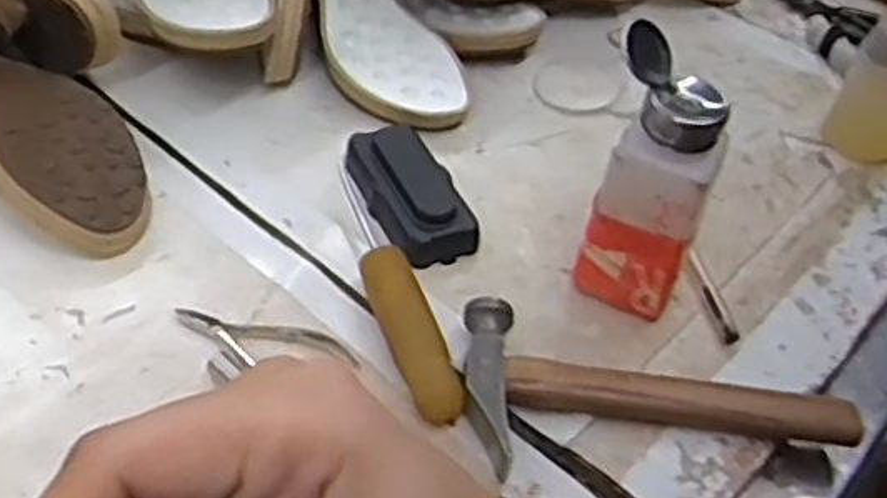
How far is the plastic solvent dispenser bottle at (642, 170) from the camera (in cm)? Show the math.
Edges: (665, 35), (606, 305)
True size ≈ 14.9 cm
Size in the image = sqrt((665 - 606)^2 + (305 - 35)^2) = 276 px
Focal length ≈ 970 px
Depth = focal length * true size / size in the image = 970 * 14.9 / 276 = 52.4 cm
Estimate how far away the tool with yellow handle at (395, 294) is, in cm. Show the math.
Edges: (340, 166), (454, 423)
True size ≈ 15.9 cm
Size in the image = sqrt((454 - 340)^2 + (423 - 166)^2) = 281 px
Depth = focal length * true size / size in the image = 970 * 15.9 / 281 = 54.9 cm
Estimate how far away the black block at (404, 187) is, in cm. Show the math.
Edges: (372, 131), (452, 264)
True size ≈ 9.6 cm
Size in the image = sqrt((452 - 372)^2 + (264 - 131)^2) = 155 px
Depth = focal length * true size / size in the image = 970 * 9.6 / 155 = 60.1 cm
